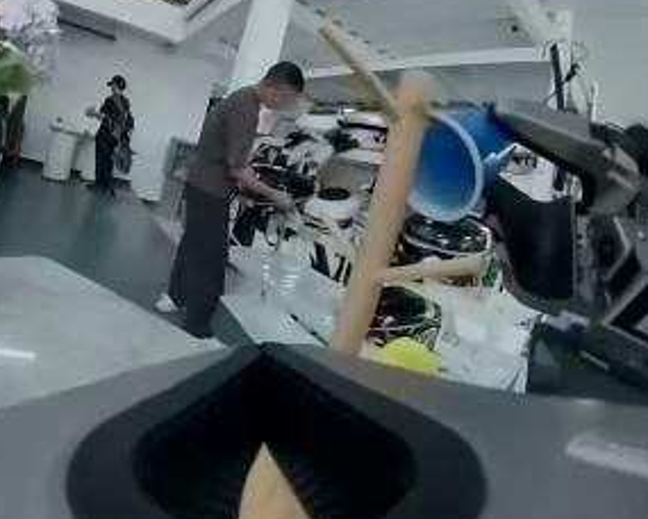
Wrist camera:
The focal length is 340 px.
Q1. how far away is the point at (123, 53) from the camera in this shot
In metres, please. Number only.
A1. 3.74

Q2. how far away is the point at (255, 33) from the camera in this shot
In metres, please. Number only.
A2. 2.12

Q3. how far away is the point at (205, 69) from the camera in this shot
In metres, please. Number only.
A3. 4.57

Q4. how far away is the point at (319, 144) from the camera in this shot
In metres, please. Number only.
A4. 1.66

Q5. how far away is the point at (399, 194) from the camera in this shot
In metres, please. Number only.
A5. 0.20

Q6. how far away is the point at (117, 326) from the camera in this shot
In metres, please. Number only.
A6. 0.42

